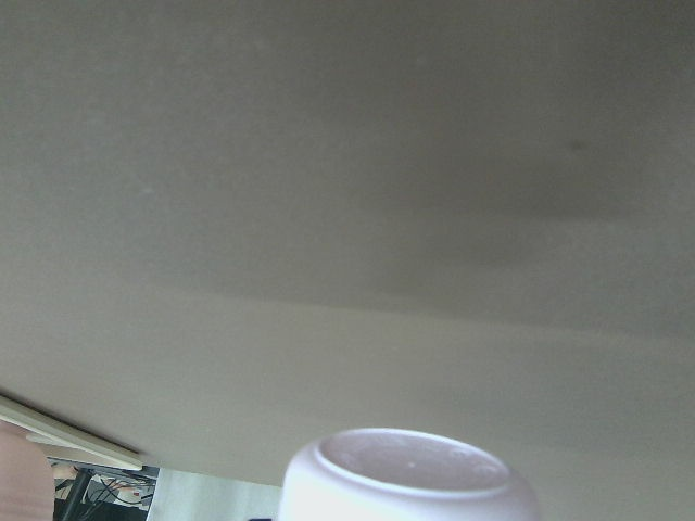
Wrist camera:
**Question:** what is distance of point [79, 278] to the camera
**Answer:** approximately 14.8 cm

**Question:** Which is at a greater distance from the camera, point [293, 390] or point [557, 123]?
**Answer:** point [293, 390]

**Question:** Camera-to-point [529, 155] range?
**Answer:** approximately 7.9 cm

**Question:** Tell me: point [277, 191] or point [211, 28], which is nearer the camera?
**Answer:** point [211, 28]

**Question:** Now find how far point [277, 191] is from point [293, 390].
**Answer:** approximately 14.5 cm

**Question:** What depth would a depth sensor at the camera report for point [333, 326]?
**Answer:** approximately 15.2 cm

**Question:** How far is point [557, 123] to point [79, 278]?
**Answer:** approximately 13.5 cm

